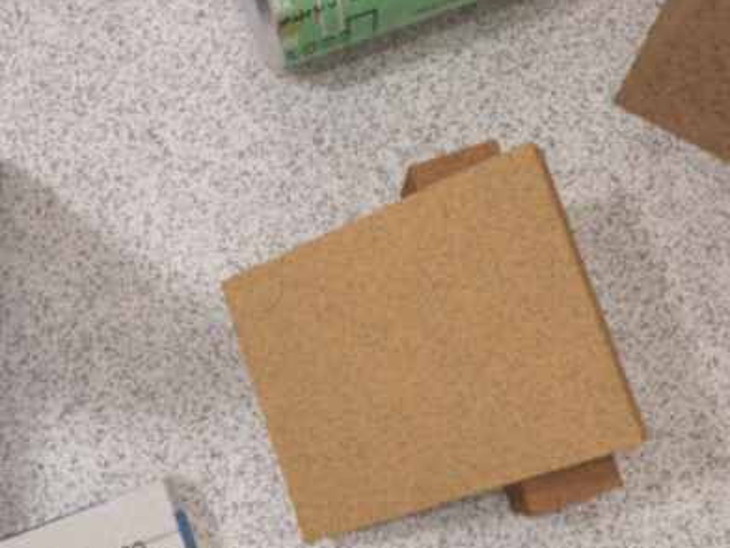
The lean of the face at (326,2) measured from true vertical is 33 degrees.
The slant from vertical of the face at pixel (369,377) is 63 degrees.
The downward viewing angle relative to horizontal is 78 degrees.
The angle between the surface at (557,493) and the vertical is 90 degrees.
